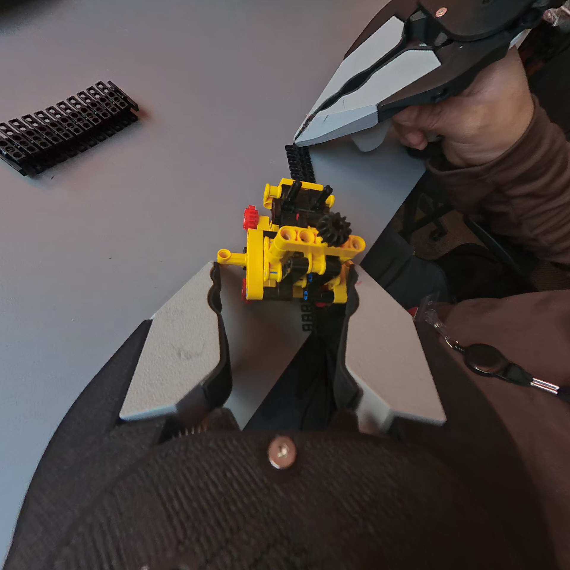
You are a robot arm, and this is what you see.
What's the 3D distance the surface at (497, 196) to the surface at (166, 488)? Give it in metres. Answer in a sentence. The straight-line distance between the surface at (497, 196) and the surface at (166, 488) is 0.354 m.
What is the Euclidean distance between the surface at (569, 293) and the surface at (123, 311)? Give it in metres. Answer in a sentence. The vector from the surface at (569, 293) to the surface at (123, 311) has a length of 0.404 m.
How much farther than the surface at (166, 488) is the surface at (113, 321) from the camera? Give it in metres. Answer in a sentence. Subtracting the depth of the surface at (166, 488) from that of the surface at (113, 321) gives 0.082 m.
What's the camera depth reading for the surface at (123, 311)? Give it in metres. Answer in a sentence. The surface at (123, 311) appears at a camera distance of 0.130 m.
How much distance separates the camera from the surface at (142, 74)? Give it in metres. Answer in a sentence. In camera coordinates, the surface at (142, 74) has a depth of 0.172 m.
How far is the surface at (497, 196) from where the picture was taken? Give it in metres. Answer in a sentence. Seen from the camera, the surface at (497, 196) lies at a depth of 0.256 m.
